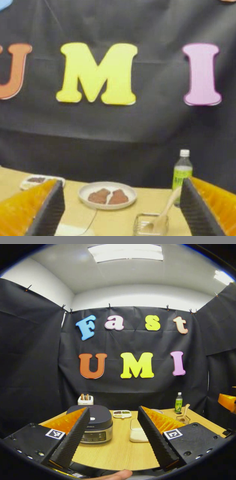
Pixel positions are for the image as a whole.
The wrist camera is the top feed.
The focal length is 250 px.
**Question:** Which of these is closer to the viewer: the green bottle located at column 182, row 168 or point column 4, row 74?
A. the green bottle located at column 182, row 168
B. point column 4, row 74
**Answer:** A.

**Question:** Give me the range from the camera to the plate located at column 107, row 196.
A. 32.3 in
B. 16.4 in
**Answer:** A.

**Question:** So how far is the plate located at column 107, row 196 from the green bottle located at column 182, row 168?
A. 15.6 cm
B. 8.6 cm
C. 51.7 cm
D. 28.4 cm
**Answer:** D.

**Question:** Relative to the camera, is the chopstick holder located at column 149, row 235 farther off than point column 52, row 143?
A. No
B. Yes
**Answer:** A.

